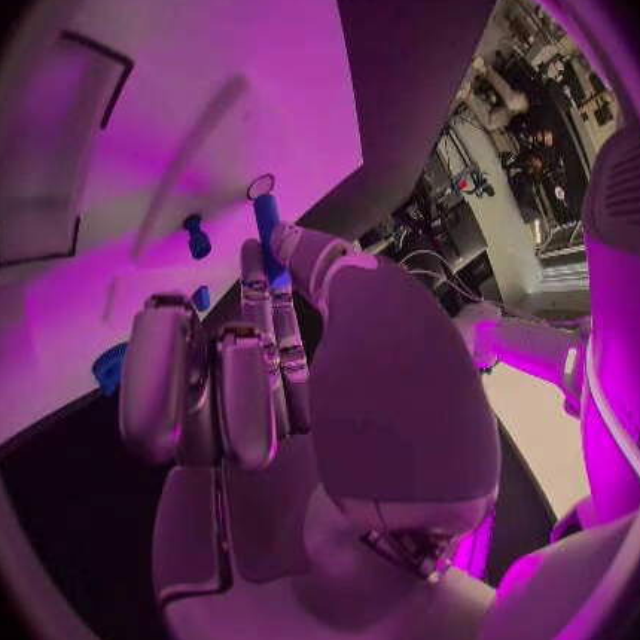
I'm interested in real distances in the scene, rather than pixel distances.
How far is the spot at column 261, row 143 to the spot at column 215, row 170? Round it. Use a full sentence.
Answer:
Measured point to point, the spot at column 261, row 143 and the spot at column 215, row 170 are 3 cm apart.
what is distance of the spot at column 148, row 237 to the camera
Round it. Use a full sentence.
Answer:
The camera's distance to the spot at column 148, row 237 comes out to 9 cm.
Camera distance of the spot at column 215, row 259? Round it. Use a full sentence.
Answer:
The range from the camera to the spot at column 215, row 259 is 17 cm.
